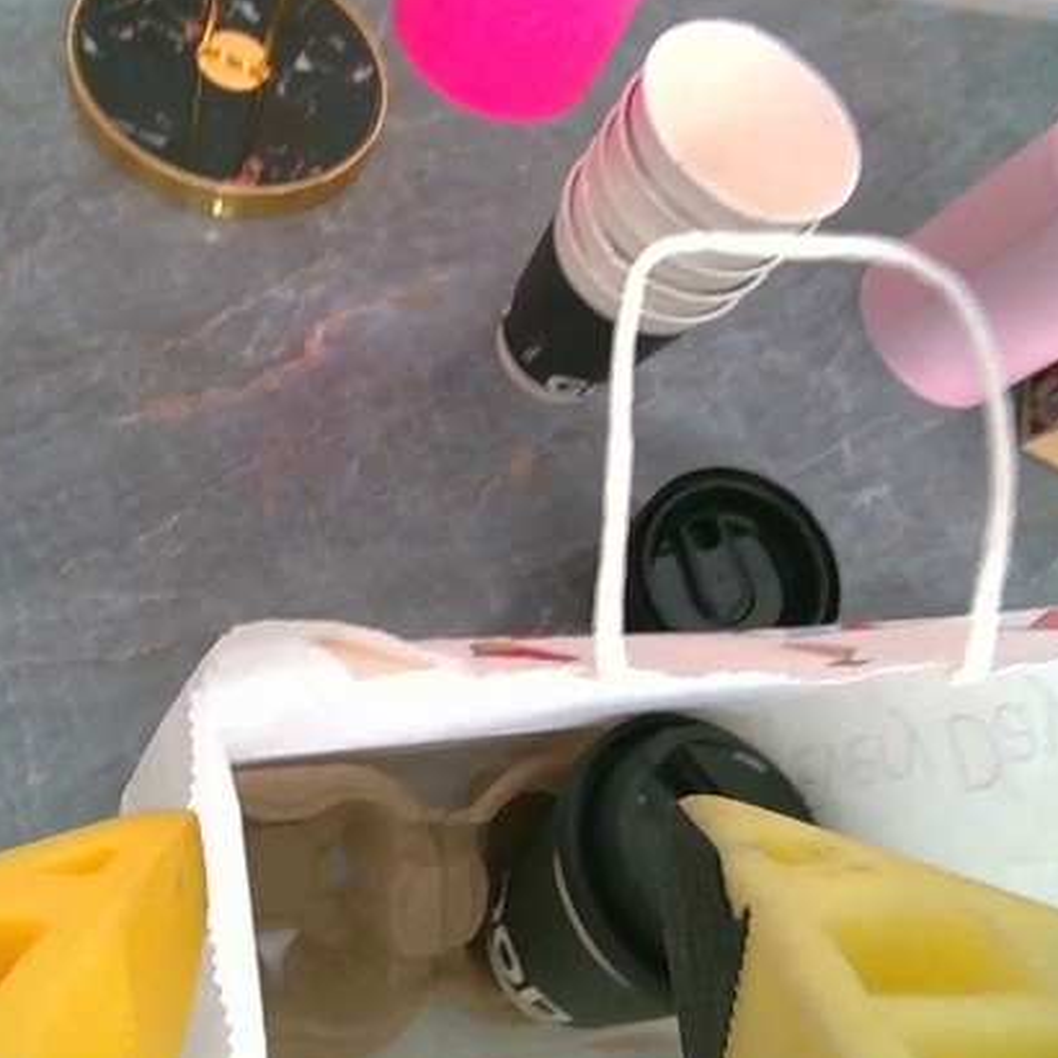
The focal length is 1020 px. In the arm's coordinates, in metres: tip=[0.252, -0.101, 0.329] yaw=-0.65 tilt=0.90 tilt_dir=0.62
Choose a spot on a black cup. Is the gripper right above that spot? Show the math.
Black cup: pixel (574, 925)
Going straight down, the gripper lands at: (141, 885)
Gap right in the image ≈ 0.112 m
Gap up in the image ≈ -0.012 m
Image right, in the arm's axes = (cos(yaw), sin(yaw)) = (cos(-0.65), sin(-0.65)) = (0.796, -0.605)
Image up, in the arm's axes = (-sin(yaw), cos(yaw)) = (0.605, 0.796)
Move = gap right × image right + gap up × image up = 0.112 × (0.796, -0.605) + (-0.012) × (0.605, 0.796) = (0.082, -0.077) m
Goal = tip + move = (0.252, -0.101) + (0.082, -0.077) = (0.334, -0.178) m
Distance to move = √(0.082² + (-0.077)²) = 0.112 m
Lined up (within 0.02 m)? 0.112 ≥ 0.02, so no
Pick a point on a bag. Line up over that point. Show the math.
Bag: pixel (1056, 757)
Going straight down, the gripper lands at: (141, 885)
Gap right in the image ≈ 0.195 m
Gap up in the image ≈ 0.026 m
Image right, in the arm's axes = (cos(yaw), sin(yaw)) = (cos(-0.65), sin(-0.65)) = (0.796, -0.605)
Image up, in the arm's axes = (-sin(yaw), cos(yaw)) = (0.605, 0.796)
Move = gap right × image right + gap up × image up = 0.195 × (0.796, -0.605) + 0.026 × (0.605, 0.796) = (0.171, -0.097) m
Goal = tip + move = (0.252, -0.101) + (0.171, -0.097) = (0.423, -0.198) m
Distance to move = √(0.171² + (-0.097)²) = 0.197 m
Lined up before moving (within 0.02 m)? 0.197 ≥ 0.02, so no
